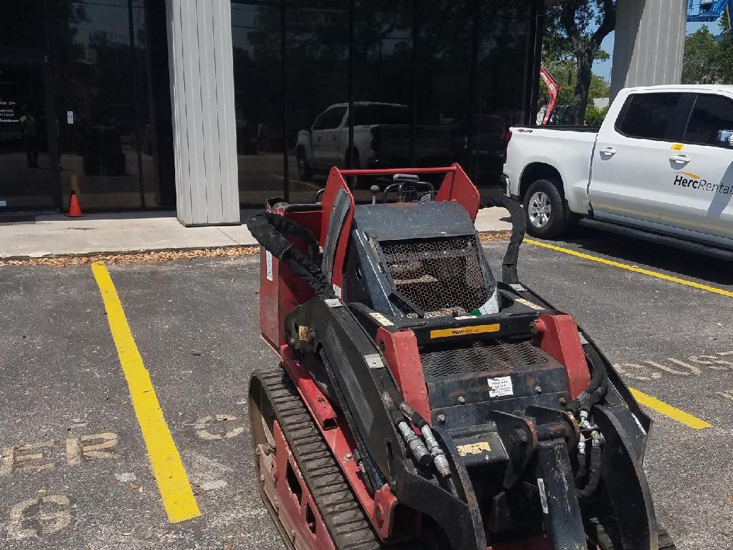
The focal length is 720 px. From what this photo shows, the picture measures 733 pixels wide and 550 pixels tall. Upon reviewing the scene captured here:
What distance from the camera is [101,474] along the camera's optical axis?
4040 mm

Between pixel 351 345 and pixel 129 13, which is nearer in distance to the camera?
pixel 351 345

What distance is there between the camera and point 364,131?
13.5m

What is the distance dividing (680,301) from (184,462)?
569 cm

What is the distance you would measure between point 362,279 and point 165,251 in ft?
22.0

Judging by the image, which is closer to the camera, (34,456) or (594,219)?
(34,456)

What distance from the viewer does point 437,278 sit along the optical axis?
11.4 feet

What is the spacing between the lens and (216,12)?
33.7 ft

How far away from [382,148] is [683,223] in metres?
6.41

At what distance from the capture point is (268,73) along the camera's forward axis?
12.6 meters

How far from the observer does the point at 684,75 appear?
4274 centimetres

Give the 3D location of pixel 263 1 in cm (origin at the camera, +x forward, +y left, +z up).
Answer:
(1240, 178, 471)

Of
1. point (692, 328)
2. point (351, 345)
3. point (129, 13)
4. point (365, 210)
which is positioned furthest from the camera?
point (129, 13)

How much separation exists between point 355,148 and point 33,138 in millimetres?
5568

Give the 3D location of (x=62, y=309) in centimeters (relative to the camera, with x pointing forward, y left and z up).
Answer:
(702, 297, -33)

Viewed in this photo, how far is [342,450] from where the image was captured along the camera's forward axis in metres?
3.07

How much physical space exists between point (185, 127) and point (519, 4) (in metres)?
7.55

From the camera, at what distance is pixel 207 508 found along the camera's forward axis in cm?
376

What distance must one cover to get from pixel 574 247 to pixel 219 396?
681cm

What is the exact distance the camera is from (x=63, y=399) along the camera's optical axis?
4.97 meters

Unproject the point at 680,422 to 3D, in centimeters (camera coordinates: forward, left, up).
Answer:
(482, -211, -99)

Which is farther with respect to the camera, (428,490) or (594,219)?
(594,219)

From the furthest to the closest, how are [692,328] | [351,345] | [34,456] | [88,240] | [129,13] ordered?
[129,13]
[88,240]
[692,328]
[34,456]
[351,345]
